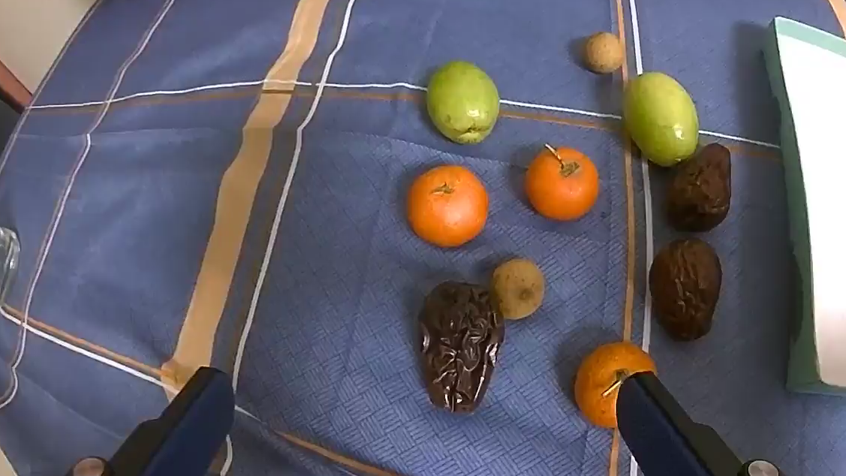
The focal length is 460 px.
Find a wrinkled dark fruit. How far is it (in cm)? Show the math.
Position in the image: (461, 322)
Edge pixels: (461, 282), (461, 411)
Size in the image = 411 − 282 = 129 px
True size ≈ 5.6 cm
Distance from the camera = focal length × true size ÷ size in the image = 460 × 5.6 ÷ 129 = 20.0 cm
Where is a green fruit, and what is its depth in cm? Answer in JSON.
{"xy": [657, 108], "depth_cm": 20.0}
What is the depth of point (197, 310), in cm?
24.2
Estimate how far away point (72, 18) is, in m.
0.449
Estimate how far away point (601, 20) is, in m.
0.266
